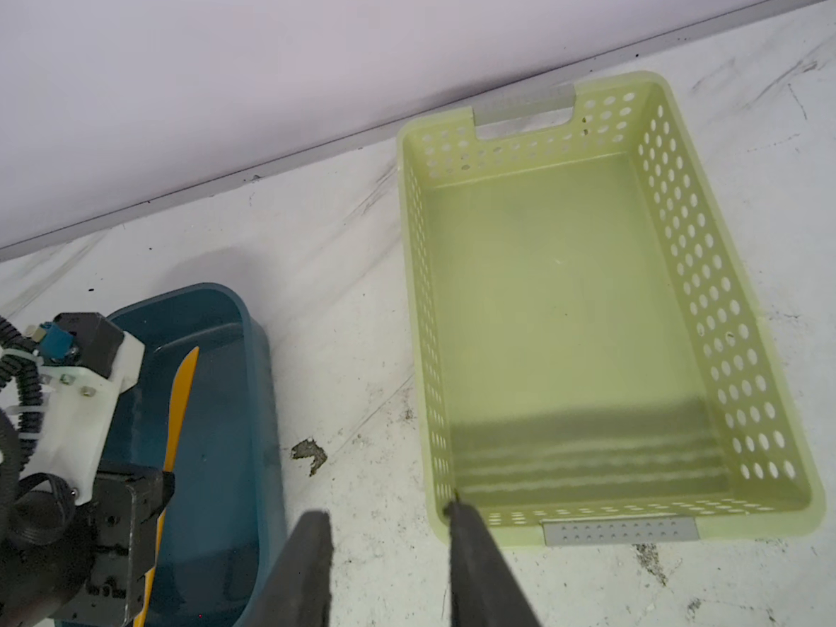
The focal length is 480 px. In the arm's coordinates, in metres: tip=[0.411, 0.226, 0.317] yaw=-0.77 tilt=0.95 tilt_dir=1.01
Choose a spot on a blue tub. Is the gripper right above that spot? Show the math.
Blue tub: pixel (223, 539)
Spot straight below the gripper: (488, 512)
Offset right in the picture: about -0.210 m
Offset up in the picture: about -0.019 m
Picture right, in the arm's axes = (cos(yaw), sin(yaw)) = (cos(-0.77), sin(-0.77)) = (0.718, -0.696)
Picture up, in the arm's axes = (-sin(yaw), cos(yaw)) = (0.696, 0.718)
Move = offset right * picture right + offset up * picture up = -0.210 * (0.718, -0.696) + (-0.019) * (0.696, 0.718) = (-0.164, 0.133) m
Goal = tip + move = (0.411, 0.226) + (-0.164, 0.133) = (0.247, 0.359) m
Distance to move = sqrt((-0.164)^2 + 0.133^2) = 0.211 m
Lined up (within 0.02 m)? 0.211 >= 0.02, so no
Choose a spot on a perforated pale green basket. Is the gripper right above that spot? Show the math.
Perforated pale green basket: pixel (610, 424)
Spot straight below the gripper: (488, 512)
Offset right in the picture: about 0.094 m
Offset up in the picture: about 0.054 m
Picture right, in the arm's axes = (cos(yaw), sin(yaw)) = (cos(-0.77), sin(-0.77)) = (0.718, -0.696)
Picture up, in the arm's axes = (-sin(yaw), cos(yaw)) = (0.696, 0.718)
Move = offset right * picture right + offset up * picture up = 0.094 * (0.718, -0.696) + 0.054 * (0.696, 0.718) = (0.105, -0.027) m
Goal = tip + move = (0.411, 0.226) + (0.105, -0.027) = (0.516, 0.199) m
Distance to move = sqrt(0.105^2 + (-0.027)^2) = 0.108 m
Lined up (within 0.02 m)? 0.108 >= 0.02, so no
